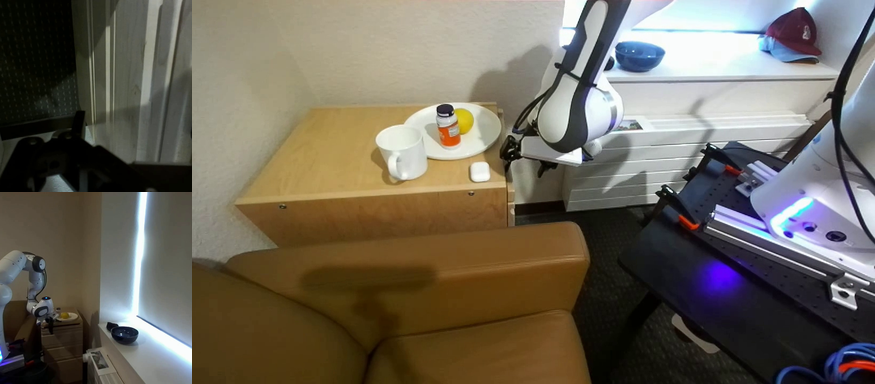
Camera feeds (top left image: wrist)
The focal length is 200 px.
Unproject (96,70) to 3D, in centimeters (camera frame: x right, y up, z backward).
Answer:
(0.1, 5.7, -43.1)

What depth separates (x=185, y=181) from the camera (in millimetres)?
84

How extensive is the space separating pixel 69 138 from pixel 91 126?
1.634 ft

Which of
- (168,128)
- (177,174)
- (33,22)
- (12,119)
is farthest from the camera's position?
(12,119)

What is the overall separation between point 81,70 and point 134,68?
1.449 feet

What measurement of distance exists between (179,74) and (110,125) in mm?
240

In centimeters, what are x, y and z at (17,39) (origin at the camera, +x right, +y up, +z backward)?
(-29.8, 21.6, -75.9)

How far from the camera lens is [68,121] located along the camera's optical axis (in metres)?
0.914

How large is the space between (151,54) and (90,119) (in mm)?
453

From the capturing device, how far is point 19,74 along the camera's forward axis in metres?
0.816

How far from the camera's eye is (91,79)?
511 millimetres

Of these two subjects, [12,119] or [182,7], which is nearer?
[182,7]

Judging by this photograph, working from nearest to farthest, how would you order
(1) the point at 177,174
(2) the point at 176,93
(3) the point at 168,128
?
(1) the point at 177,174, (2) the point at 176,93, (3) the point at 168,128

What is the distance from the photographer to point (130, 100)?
0.835 ft

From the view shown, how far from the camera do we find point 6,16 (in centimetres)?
72.0

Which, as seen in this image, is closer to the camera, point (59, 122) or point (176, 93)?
point (176, 93)

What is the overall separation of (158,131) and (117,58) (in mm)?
131

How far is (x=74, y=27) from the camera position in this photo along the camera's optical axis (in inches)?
25.79

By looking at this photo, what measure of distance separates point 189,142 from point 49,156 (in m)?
0.121

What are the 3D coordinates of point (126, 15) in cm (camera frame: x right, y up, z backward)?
(3.6, 9.5, -23.1)

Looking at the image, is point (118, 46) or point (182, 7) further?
point (118, 46)

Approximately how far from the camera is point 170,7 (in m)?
0.152

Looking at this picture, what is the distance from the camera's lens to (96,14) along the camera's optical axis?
0.366 meters
